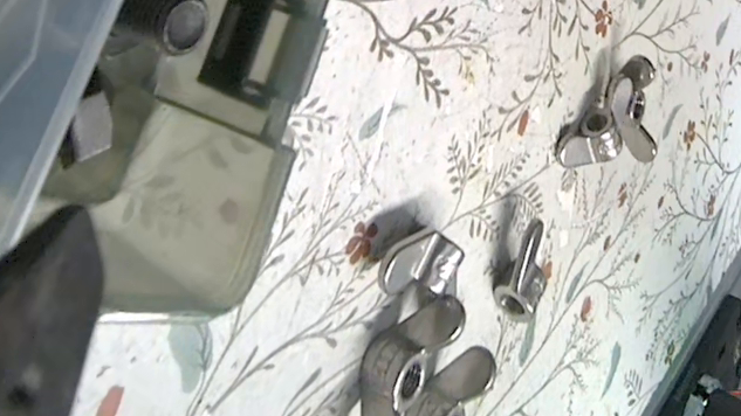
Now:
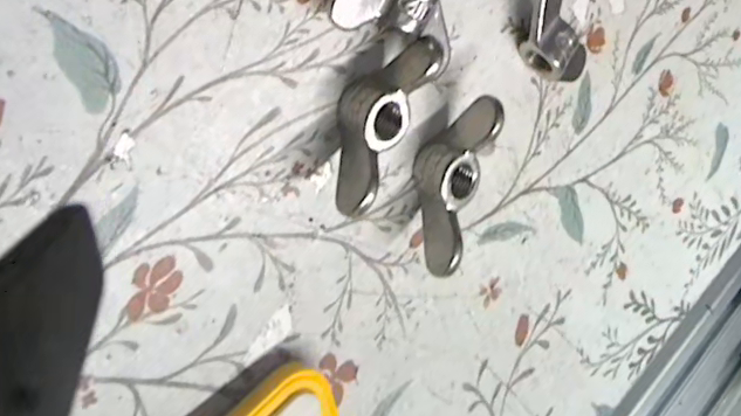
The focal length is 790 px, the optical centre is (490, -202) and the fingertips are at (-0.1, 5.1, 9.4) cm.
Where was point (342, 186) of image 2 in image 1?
out of view
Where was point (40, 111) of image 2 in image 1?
[149, 396]
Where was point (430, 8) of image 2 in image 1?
[456, 268]
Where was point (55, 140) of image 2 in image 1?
out of view
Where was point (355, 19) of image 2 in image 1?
[399, 281]
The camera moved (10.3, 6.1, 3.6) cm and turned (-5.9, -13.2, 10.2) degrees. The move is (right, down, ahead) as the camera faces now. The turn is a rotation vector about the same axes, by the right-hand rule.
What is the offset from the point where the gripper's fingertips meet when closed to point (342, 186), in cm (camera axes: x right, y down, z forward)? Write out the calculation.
Same point in image 1: out of view, so can't triangulate
Depth by eye ≈ 24.6 cm
Right of the camera ≈ -4.6 cm
Down from the camera ≈ 11.3 cm
Offset = (right, down, depth) − fingertips = (-4.6, 11.3, 24.6) − (-0.1, 5.1, 9.4) = (-4.5, 6.2, 15.2) cm
If I closed now, would that point be between the fingertips? no
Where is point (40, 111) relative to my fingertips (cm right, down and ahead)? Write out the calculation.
Same point in image 1: (149, 396)
Lens distortion: small
With the camera's turn undone = (149, 396) rotated by (5.9, 13.2, -10.2) degrees = (452, 280)
Shift in x = 452 − 40 = 412 px
Pixels from centre = 452 − 490 = -38 px
Depth = (focal length × move right − pixels from centre × move ahead) / shift = (790 × 10.3 − (-38) × 3.6) / 412 = (8137 − (-136.8)) / 412 = 8273.8 / 412 = 20.1 cm
Right of the camera ≈ -11.5 cm
Down from the camera ≈ 7.5 cm
Offset = (right, down, depth) − fingertips = (-11.5, 7.5, 20.1) − (-0.1, 5.1, 9.4) = (-11.4, 2.4, 10.7) cm
If I closed now, would that point be between the fingertips? no
